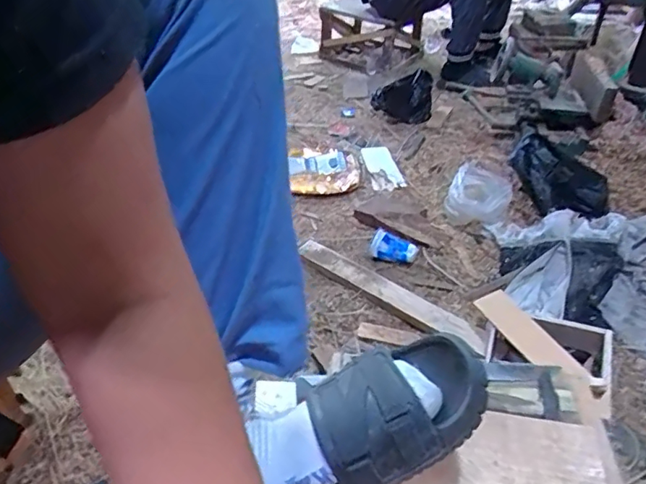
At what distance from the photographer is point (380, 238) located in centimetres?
111.7

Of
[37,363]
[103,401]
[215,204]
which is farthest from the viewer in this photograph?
[37,363]

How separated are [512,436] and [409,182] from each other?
952 millimetres

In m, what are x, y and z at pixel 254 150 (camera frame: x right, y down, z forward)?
(-0.049, -0.066, 0.374)

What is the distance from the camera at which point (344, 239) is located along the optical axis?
1.177 metres

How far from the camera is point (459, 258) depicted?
1.111m

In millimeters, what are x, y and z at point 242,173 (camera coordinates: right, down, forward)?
(-58, -49, 378)

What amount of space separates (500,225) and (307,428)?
0.824 metres

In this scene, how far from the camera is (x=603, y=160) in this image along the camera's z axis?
4.047 feet

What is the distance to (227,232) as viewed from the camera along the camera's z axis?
0.384 m

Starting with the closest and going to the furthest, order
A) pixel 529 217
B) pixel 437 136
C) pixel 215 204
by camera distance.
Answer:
pixel 215 204
pixel 529 217
pixel 437 136

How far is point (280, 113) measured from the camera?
37.5 cm

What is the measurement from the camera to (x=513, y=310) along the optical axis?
2.894ft

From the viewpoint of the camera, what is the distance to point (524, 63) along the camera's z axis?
4.577ft

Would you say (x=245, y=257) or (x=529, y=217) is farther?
(x=529, y=217)

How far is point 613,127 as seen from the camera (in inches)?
52.42

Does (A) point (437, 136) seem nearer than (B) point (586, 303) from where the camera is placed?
No

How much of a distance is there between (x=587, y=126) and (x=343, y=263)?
726 millimetres

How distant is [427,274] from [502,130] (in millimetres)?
600

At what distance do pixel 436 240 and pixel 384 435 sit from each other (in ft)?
2.583

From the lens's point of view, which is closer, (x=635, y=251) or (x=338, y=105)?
(x=635, y=251)

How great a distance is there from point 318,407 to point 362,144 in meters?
1.206

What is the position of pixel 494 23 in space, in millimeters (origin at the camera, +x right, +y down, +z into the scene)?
(567, -724, 1732)
